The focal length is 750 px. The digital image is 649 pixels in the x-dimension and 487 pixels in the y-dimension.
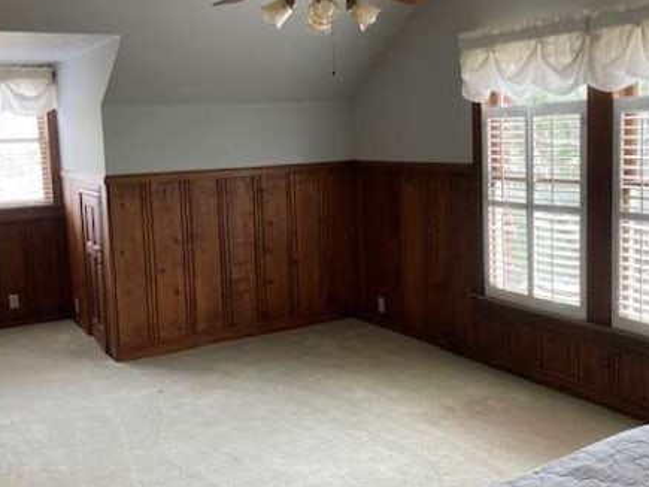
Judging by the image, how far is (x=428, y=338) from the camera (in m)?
5.62

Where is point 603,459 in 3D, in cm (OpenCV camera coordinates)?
(83, 64, 223)

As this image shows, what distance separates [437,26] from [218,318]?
2.73 m

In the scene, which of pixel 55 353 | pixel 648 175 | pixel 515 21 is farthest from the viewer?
pixel 55 353

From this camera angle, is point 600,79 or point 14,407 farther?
point 14,407

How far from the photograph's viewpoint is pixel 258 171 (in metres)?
5.92

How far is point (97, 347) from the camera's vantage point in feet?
19.2

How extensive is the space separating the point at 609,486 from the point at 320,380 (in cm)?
300

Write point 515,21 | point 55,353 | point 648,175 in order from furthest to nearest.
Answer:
point 55,353 → point 515,21 → point 648,175

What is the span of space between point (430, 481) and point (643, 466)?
145cm

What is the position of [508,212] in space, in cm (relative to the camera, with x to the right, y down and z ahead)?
(116, -19, 473)

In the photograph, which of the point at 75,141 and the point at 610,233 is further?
the point at 75,141

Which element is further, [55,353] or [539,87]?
[55,353]

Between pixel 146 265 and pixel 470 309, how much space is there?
2.36 m

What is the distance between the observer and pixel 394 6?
5180 mm

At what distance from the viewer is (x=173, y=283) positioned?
5.66 metres

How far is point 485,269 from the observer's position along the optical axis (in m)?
4.97

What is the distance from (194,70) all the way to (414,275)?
2.20 metres

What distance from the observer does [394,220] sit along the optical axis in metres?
5.86

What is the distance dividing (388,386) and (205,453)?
137cm

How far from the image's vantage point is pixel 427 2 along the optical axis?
16.9 ft

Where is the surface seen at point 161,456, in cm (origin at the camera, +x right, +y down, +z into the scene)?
(-82, 107, 384)

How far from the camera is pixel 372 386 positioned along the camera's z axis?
15.7 feet
